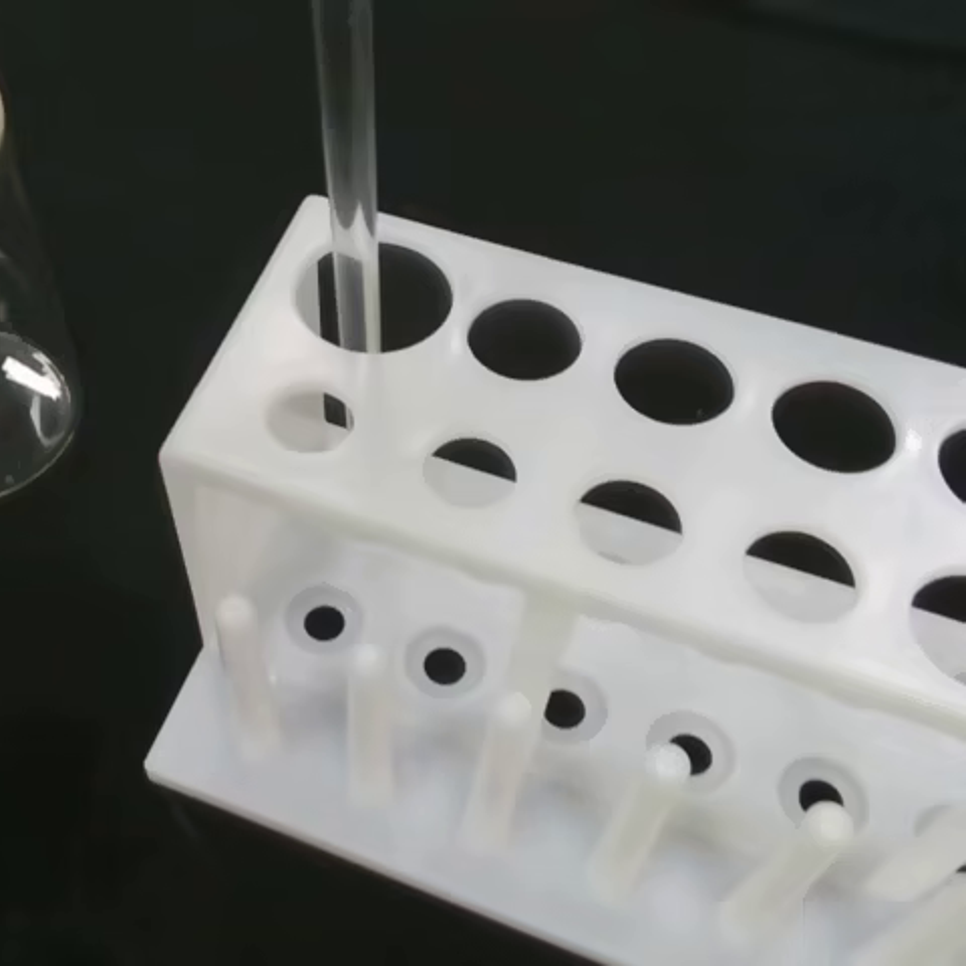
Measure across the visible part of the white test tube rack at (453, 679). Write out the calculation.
True span ≈ 13.2 cm
Edge pixels: (506, 923), (673, 292)
Apparent span = √((673 - 506)² + (923 - 292)²) = 653 px
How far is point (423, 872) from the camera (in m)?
0.26
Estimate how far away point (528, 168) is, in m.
0.38
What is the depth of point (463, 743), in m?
0.28
